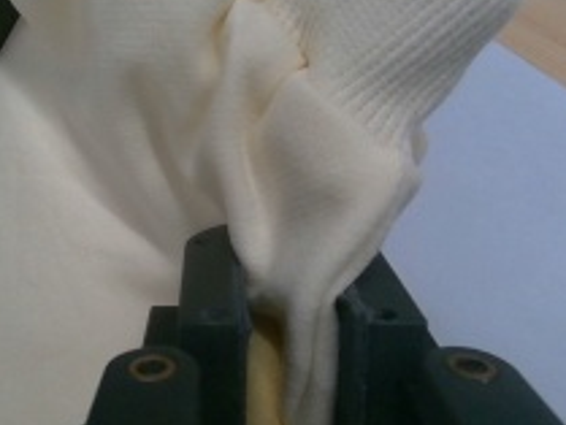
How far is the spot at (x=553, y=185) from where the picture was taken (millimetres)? About 231 millimetres
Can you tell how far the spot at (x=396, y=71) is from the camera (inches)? About 3.1 inches
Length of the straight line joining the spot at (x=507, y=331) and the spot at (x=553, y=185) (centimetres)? About 6.2 centimetres
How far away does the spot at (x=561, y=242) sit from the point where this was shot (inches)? About 8.6 inches
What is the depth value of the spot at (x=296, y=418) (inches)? About 3.5 inches
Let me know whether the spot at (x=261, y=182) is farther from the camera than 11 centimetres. No
